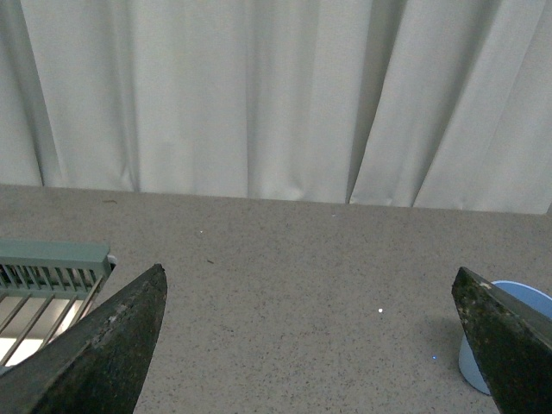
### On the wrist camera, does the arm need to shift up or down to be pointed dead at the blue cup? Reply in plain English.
To point right at the blue cup, the image-frame shift for the gripper is down.

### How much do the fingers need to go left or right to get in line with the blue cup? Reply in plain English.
To be in line with the blue cup, the fingertips should slide 0.255 m right.

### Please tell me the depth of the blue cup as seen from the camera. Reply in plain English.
Measured from the camera, the blue cup is 0.352 m away.

